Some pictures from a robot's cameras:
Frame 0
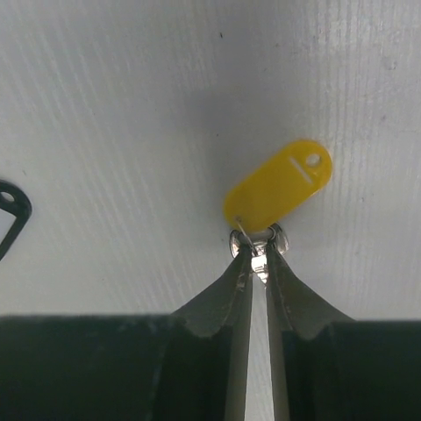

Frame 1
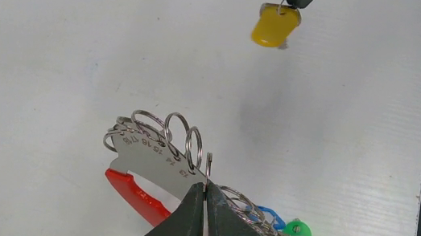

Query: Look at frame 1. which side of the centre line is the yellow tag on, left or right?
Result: right
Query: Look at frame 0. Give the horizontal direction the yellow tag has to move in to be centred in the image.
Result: left
